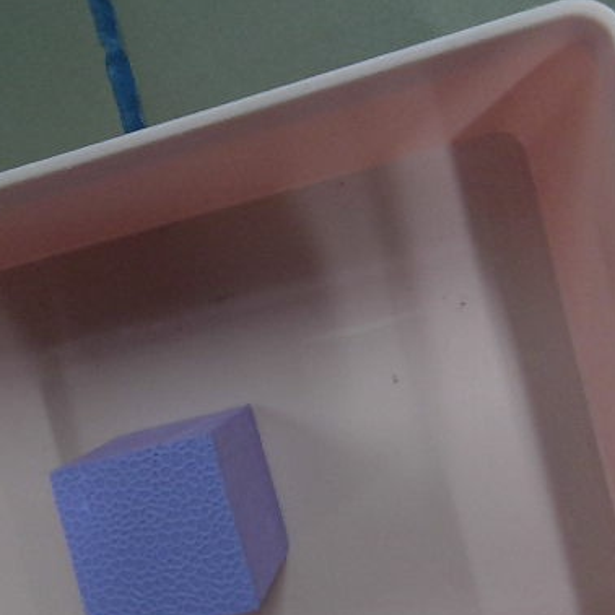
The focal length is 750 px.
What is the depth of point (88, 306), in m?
0.320
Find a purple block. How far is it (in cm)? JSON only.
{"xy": [168, 511], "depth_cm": 25.3}
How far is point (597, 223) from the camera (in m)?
0.234
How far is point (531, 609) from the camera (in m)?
0.299
